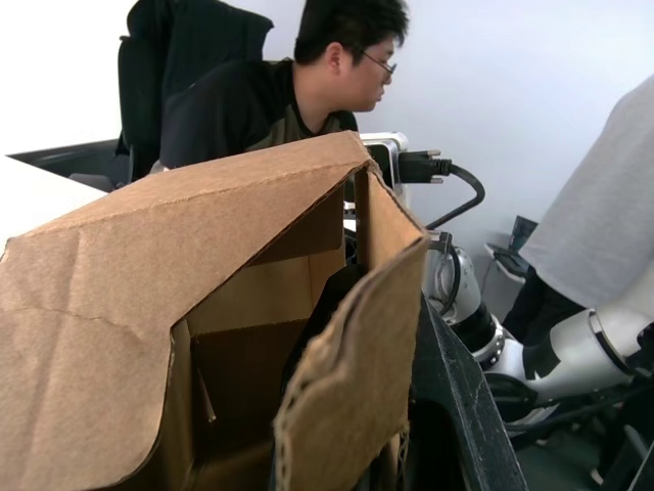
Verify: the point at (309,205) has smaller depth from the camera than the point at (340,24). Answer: Yes
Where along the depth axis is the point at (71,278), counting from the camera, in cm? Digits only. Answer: 6.2
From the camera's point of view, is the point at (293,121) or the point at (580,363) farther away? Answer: point at (293,121)
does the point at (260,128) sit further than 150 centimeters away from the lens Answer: No
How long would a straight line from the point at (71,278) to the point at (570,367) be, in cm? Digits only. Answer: 38.3
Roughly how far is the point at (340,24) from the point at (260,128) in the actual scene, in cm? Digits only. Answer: 27.6
